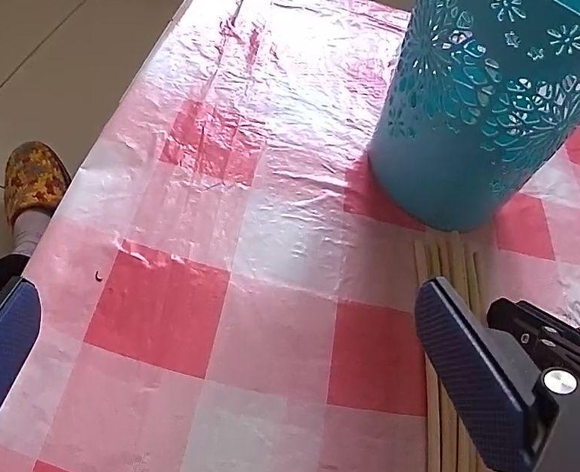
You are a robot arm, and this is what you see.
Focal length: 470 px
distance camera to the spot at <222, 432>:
18.2 centimetres
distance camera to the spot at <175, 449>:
17.2 centimetres
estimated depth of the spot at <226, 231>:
24.0 centimetres
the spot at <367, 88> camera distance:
34.6 centimetres
